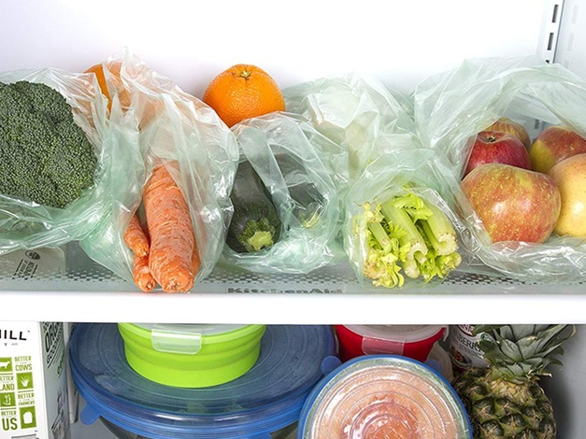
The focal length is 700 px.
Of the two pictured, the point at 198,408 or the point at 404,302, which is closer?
the point at 404,302

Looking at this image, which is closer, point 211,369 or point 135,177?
point 135,177

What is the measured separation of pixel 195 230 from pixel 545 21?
2.05ft

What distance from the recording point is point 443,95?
0.87 meters

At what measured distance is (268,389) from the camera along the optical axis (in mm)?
898

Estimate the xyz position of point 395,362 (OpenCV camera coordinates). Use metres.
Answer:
(0.13, 0.18, 0.90)

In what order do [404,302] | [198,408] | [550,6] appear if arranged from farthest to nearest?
[550,6] > [198,408] > [404,302]

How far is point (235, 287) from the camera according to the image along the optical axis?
2.34ft

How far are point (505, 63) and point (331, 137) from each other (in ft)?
0.82

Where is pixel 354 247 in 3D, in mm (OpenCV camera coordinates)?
(64, 30, 728)

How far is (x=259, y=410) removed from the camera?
86 cm

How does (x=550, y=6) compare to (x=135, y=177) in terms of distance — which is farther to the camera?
(x=550, y=6)

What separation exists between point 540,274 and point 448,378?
337mm

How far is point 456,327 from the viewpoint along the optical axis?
107cm

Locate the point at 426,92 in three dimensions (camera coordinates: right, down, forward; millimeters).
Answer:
(171, -162, 906)

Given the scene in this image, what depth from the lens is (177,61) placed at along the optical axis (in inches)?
39.7

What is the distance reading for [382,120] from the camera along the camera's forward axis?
0.88 m

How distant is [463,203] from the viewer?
758 millimetres

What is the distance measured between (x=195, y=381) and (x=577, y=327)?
0.52 m

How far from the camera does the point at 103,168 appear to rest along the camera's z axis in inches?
28.6

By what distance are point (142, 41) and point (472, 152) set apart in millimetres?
488

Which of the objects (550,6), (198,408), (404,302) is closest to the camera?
(404,302)

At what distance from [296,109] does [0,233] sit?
1.38 feet
